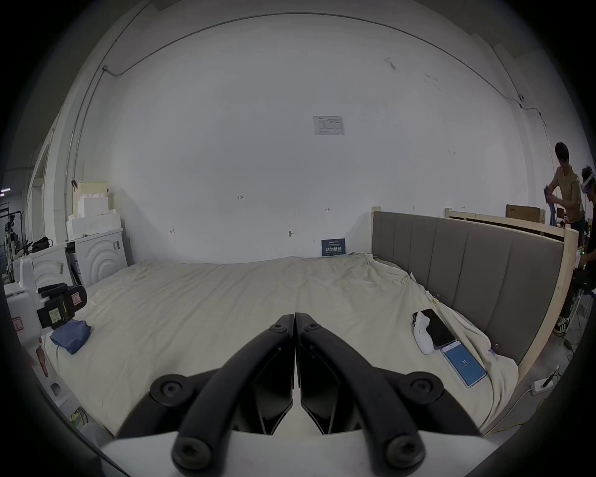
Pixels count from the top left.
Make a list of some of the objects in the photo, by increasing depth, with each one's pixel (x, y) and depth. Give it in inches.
1. white plastic device: [424, 340], 13.0 in
2. dark blue box: [333, 247], 49.8 in

